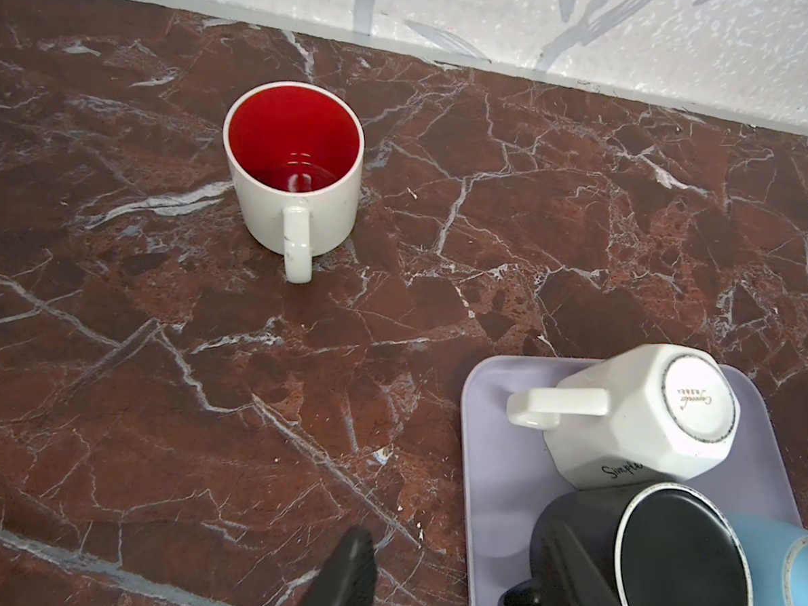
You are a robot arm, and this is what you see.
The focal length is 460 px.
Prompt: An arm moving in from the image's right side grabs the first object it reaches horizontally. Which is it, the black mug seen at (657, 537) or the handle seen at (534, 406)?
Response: The black mug

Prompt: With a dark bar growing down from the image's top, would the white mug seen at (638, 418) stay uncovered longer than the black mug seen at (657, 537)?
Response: No

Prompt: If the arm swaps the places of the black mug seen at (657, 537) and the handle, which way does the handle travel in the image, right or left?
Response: Right

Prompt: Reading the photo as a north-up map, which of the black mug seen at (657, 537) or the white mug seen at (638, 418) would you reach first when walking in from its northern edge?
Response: The white mug

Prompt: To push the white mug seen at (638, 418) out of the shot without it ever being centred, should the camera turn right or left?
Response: Left

